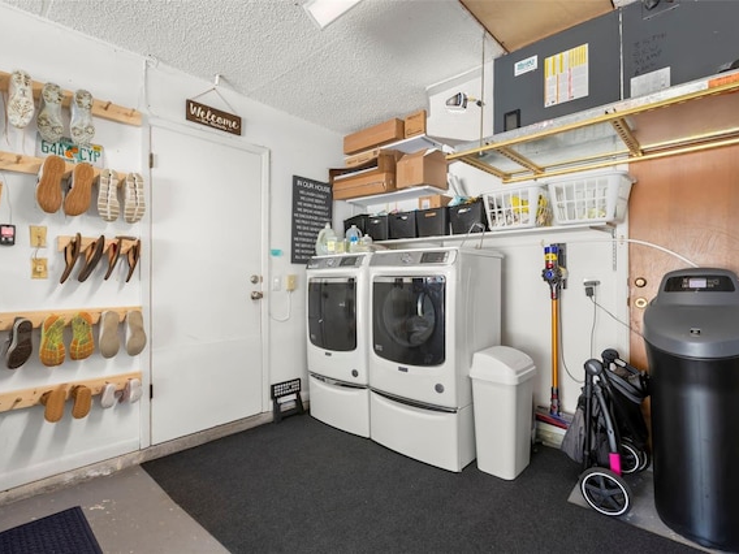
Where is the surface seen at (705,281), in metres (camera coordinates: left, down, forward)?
(-1.49, 0.02, 1.66)

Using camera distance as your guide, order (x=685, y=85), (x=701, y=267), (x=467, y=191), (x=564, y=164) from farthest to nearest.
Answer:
(x=467, y=191) → (x=564, y=164) → (x=701, y=267) → (x=685, y=85)

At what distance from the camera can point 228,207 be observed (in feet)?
9.18

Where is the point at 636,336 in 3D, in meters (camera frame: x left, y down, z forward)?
(-1.55, 0.34, 2.17)

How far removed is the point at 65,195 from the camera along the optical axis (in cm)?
207

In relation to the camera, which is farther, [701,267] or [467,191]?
[467,191]

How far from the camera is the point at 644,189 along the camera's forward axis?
214 cm

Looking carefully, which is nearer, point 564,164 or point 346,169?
point 564,164

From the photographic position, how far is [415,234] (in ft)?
9.61

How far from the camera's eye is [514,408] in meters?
2.04

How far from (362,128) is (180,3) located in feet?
6.16

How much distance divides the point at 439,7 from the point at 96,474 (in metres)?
3.25

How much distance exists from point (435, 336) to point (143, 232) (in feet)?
6.39

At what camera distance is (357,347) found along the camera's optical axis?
2.65 m

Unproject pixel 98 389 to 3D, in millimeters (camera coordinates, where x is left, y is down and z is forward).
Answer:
(1579, 655, 2155)

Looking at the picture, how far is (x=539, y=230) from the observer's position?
7.70 ft

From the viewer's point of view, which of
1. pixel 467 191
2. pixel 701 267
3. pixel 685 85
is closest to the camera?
pixel 685 85

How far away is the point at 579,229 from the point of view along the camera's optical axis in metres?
2.33

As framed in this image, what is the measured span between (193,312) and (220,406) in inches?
28.7

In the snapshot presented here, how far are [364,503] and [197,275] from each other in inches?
71.8

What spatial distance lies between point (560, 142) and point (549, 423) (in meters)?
1.74

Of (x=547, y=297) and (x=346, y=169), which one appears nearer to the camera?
(x=547, y=297)

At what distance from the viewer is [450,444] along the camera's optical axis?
7.08 ft
